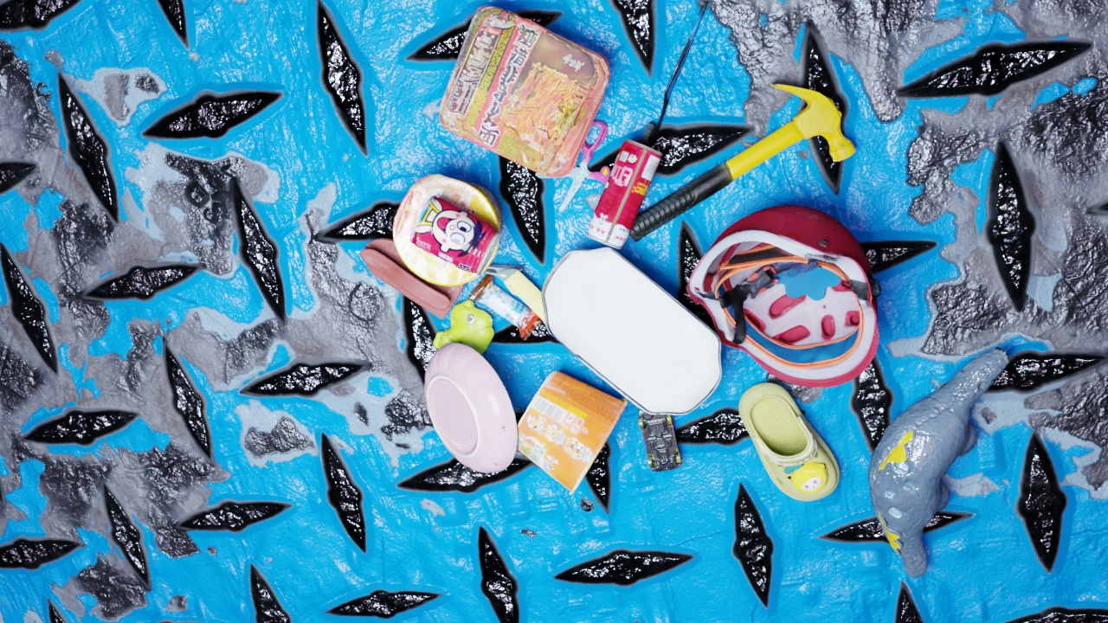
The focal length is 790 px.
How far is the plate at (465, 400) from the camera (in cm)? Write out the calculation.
Edge pixels: (442, 346), (503, 469)
Actual span ≈ 19.1 cm
Apparent span = √((503 − 442)² + (469 − 346)²) = 137 px
Distance = focal length × actual span / apparent span = 790 × 19.1 / 137 = 110.1 cm
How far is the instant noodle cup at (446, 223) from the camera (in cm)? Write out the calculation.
Edge pixels: (444, 175), (444, 286)
Actual span ≈ 14.6 cm
Apparent span = 286 − 175 = 111 px
Distance = focal length × actual span / apparent span = 790 × 14.6 / 111 = 103.9 cm
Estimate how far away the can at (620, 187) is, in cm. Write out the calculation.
Edge pixels: (643, 145), (602, 243)
Actual span ≈ 13.7 cm
Apparent span = √((643 − 602)² + (243 − 145)²) = 106 px
Distance = focal length × actual span / apparent span = 790 × 13.7 / 106 = 102.1 cm
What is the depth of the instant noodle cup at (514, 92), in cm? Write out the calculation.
Edge pixels: (456, 60), (592, 122)
Actual span ≈ 19.0 cm
Apparent span = √((592 − 456)² + (122 − 60)²) = 149 px
Distance = focal length × actual span / apparent span = 790 × 19.0 / 149 = 100.7 cm
